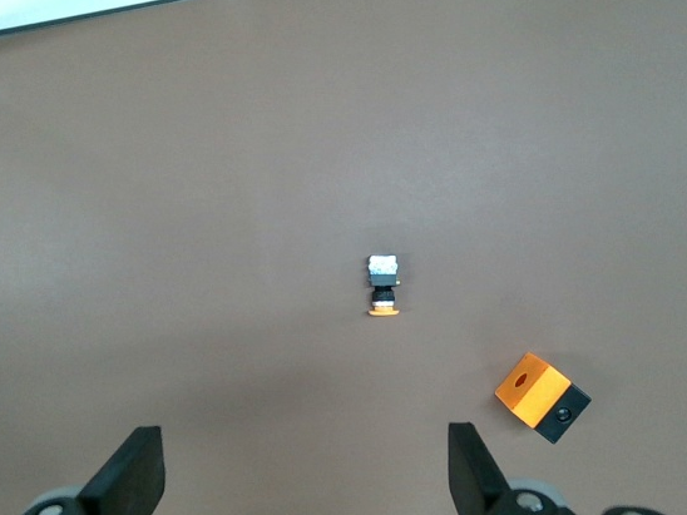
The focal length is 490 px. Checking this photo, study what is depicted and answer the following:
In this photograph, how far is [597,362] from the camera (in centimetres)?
64.1

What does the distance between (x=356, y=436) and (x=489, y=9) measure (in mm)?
592

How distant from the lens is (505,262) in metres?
0.641

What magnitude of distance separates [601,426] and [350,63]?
0.585 metres

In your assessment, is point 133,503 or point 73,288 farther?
point 73,288

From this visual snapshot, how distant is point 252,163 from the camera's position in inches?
25.40

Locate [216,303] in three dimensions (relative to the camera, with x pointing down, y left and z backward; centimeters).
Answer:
(6.2, 17.1, -65.1)

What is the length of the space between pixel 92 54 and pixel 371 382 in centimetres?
58.2

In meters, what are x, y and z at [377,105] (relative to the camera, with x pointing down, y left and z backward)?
(-0.200, -0.045, -0.639)

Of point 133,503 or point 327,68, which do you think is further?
point 327,68

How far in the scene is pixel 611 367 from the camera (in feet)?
2.103

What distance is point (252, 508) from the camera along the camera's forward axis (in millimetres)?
657

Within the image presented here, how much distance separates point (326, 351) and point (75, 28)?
554 mm

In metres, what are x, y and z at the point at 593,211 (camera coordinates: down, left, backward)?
(-0.061, -0.328, -0.636)

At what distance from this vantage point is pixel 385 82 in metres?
0.638

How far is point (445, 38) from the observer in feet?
2.081

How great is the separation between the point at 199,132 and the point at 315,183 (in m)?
0.170

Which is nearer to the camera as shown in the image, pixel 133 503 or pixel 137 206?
pixel 133 503

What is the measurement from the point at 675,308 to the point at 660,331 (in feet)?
0.116

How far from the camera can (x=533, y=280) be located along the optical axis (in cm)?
64.0

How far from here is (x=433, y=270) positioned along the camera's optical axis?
64.3 centimetres
